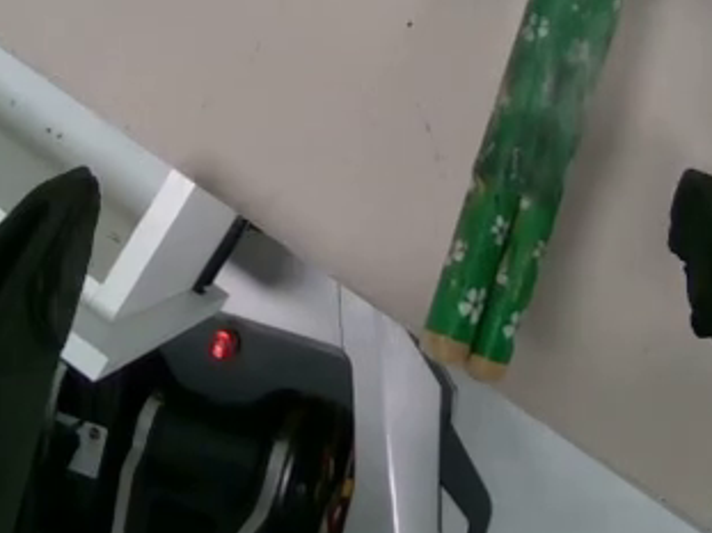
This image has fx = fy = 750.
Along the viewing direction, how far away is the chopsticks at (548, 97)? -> Approximately 11.3 cm
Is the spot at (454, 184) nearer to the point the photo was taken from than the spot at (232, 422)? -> Yes
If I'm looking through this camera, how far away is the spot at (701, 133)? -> Approximately 13.8 cm
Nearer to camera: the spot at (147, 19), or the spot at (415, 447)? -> The spot at (147, 19)
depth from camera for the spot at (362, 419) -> Approximately 70.5 cm
